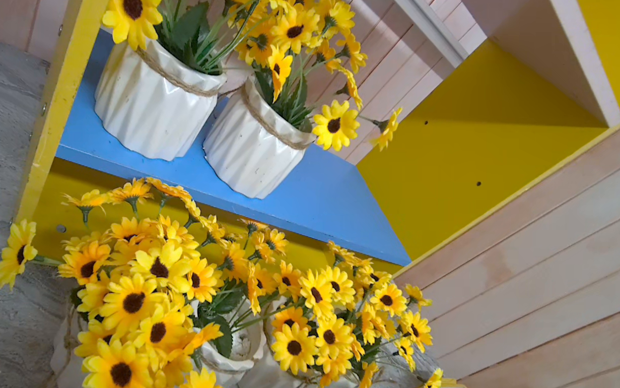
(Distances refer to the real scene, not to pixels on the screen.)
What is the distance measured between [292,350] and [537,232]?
66.5 centimetres

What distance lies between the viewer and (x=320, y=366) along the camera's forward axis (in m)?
0.327

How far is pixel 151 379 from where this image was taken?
0.515ft

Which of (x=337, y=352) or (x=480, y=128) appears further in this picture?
(x=480, y=128)

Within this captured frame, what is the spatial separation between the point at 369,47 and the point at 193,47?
1.661 ft

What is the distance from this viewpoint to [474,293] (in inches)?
31.94

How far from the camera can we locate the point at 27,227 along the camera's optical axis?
164mm

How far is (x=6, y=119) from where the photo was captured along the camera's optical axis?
34.4 cm

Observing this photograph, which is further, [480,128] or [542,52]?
[480,128]

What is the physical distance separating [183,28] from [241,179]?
13.0 centimetres

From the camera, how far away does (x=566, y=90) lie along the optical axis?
1.520 feet

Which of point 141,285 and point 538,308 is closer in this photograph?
point 141,285

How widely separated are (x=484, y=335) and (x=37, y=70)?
927 mm

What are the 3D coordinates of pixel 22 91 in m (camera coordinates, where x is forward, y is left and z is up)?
(0.387, 0.379, 0.130)

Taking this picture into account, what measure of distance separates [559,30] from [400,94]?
49.5cm

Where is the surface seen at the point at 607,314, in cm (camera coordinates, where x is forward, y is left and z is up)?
(68.5, -48.1, -19.3)

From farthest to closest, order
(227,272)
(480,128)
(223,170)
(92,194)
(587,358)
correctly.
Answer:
(587,358), (480,128), (223,170), (227,272), (92,194)

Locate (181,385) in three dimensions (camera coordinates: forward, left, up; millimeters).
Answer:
(166, 69, -96)

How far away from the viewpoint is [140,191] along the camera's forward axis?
10.10 inches

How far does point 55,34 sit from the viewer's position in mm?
443

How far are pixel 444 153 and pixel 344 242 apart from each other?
22.1 centimetres

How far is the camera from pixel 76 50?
17.7 cm

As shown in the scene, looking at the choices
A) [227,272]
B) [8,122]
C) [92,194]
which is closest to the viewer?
[92,194]
